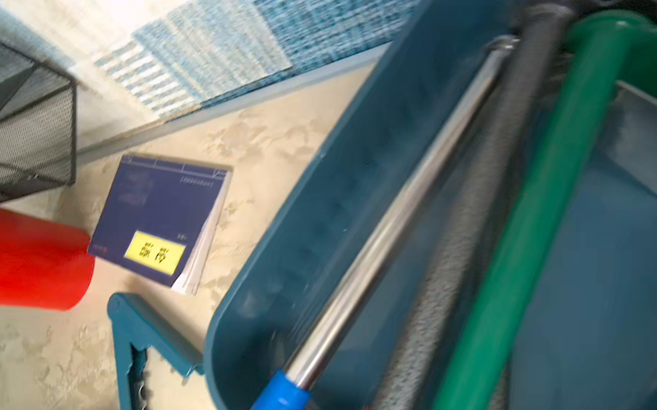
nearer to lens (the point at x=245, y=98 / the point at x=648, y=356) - The point at x=648, y=356
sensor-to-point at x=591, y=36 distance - 216 millimetres
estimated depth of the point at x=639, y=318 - 242 millimetres
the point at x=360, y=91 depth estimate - 274 millimetres
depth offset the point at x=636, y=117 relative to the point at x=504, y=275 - 42 millimetres
